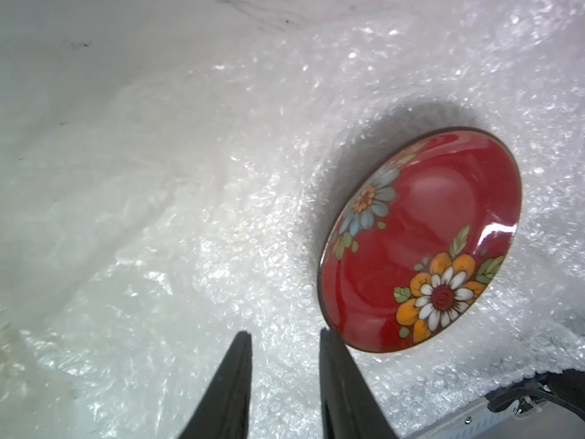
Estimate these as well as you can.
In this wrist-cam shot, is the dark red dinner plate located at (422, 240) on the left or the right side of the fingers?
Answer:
Right.
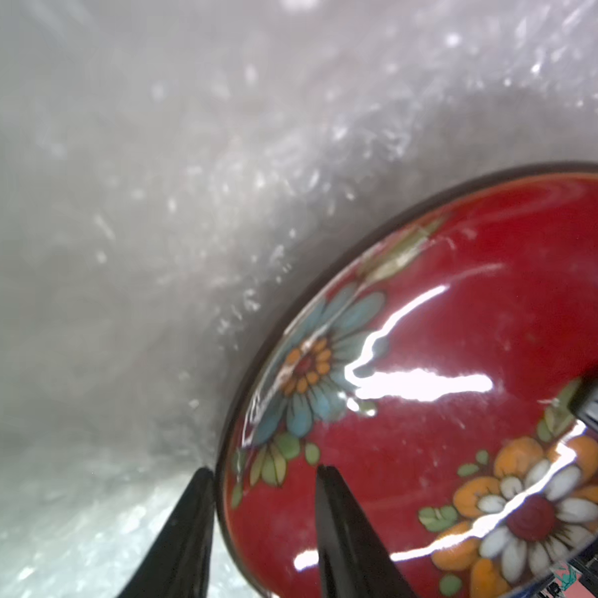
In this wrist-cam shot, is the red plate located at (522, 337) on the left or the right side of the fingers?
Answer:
Right.
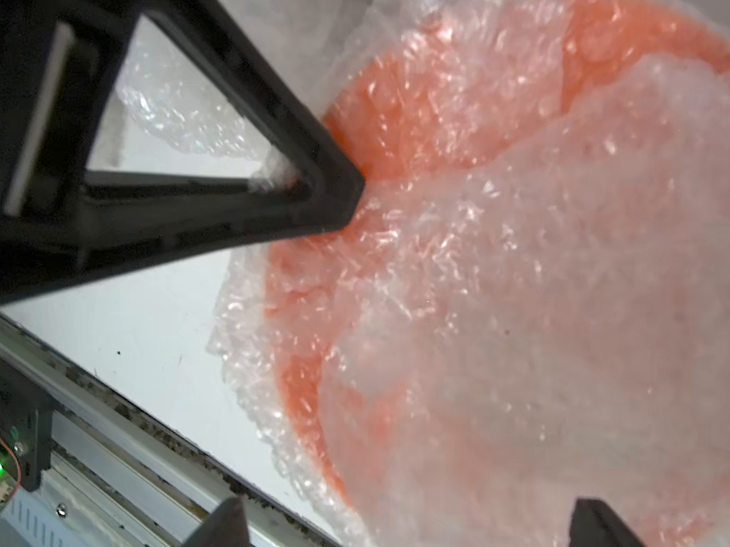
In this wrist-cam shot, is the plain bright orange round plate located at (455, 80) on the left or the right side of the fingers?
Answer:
Right.
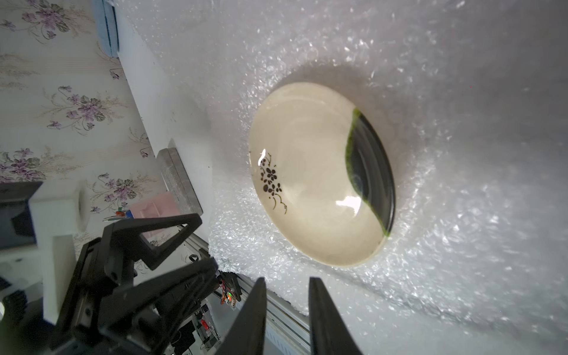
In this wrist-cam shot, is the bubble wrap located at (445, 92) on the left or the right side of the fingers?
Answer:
Right.
